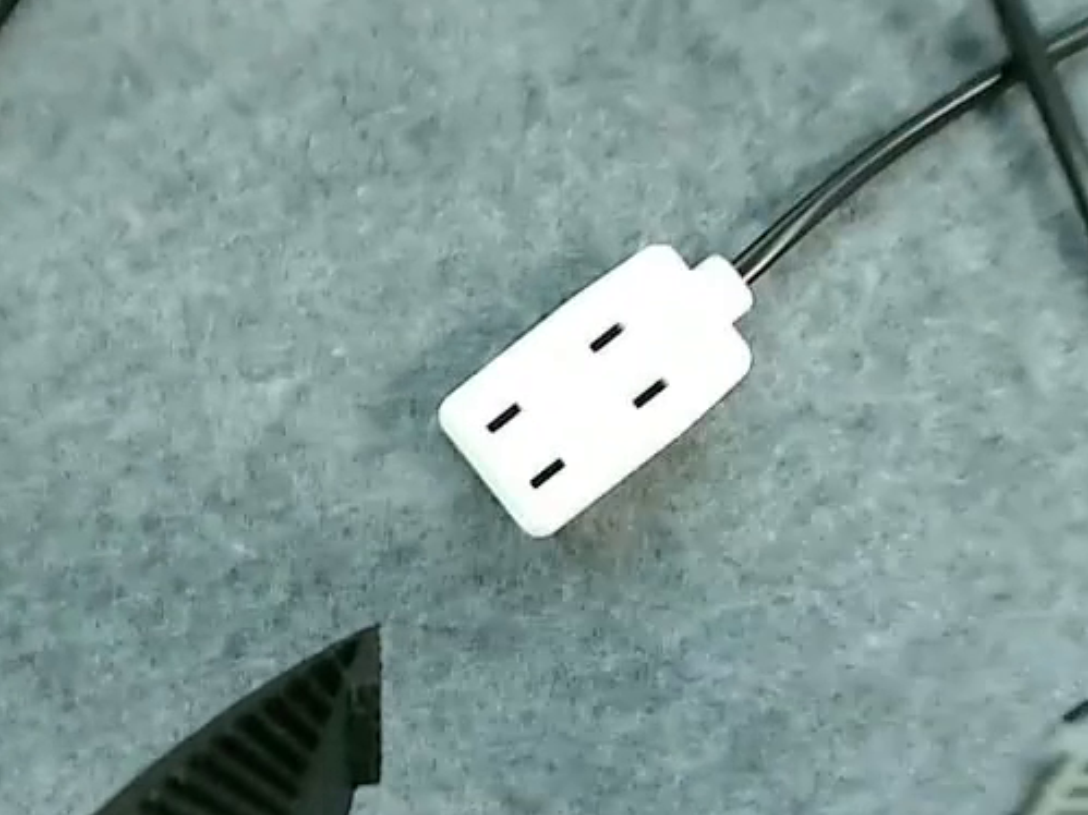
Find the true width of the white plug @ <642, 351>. Probably around 1.1 inches.
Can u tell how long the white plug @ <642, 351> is It measures roughly 2.2 inches.
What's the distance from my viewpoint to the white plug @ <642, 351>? I'd estimate 6.4 inches.
